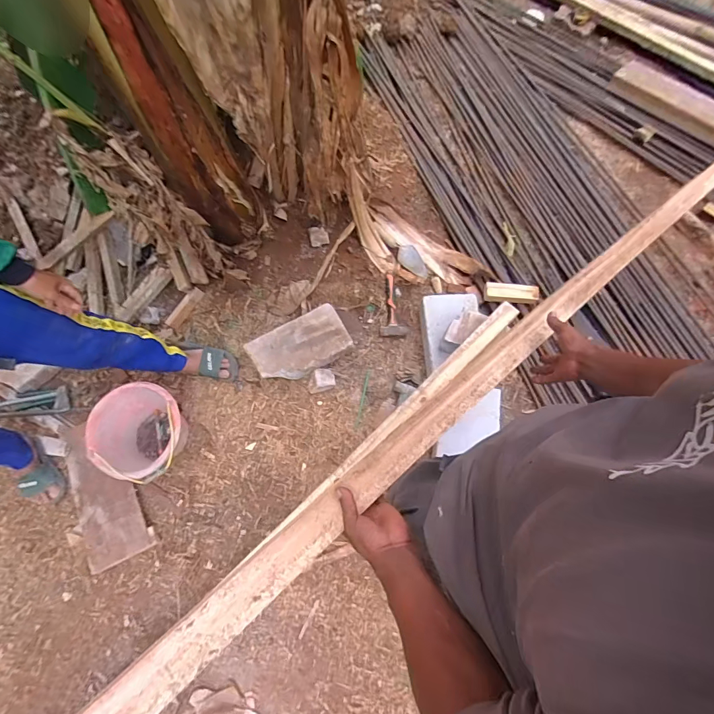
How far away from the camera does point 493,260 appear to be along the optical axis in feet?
5.356

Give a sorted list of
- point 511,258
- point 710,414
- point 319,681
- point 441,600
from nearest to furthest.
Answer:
1. point 710,414
2. point 441,600
3. point 319,681
4. point 511,258

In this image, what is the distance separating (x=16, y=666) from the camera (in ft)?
4.060

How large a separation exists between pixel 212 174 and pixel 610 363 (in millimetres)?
1173

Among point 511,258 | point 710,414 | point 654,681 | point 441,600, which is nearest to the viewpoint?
point 654,681

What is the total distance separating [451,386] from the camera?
0.696 meters

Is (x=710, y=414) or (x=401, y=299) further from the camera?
(x=401, y=299)

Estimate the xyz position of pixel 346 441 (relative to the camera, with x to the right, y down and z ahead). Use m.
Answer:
(-0.040, 0.309, 1.425)

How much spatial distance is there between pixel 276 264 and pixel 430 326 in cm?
68.9

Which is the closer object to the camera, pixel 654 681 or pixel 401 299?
pixel 654 681

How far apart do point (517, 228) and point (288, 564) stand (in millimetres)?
1664

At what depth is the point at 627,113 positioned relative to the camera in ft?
6.139

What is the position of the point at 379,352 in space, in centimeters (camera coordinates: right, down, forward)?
(9.0, -1.7, 153.2)

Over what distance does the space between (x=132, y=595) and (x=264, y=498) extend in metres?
0.512

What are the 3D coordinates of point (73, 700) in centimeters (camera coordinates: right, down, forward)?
(-86.9, 105.3, 119.2)

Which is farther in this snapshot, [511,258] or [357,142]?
[511,258]

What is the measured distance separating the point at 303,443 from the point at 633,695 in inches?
52.84

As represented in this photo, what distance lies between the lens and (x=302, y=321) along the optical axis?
1512 millimetres

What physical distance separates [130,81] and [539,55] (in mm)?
2190

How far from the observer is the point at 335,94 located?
893 mm

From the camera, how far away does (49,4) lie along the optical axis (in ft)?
2.539

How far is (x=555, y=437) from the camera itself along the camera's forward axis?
348mm

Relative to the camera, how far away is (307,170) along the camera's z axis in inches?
43.14
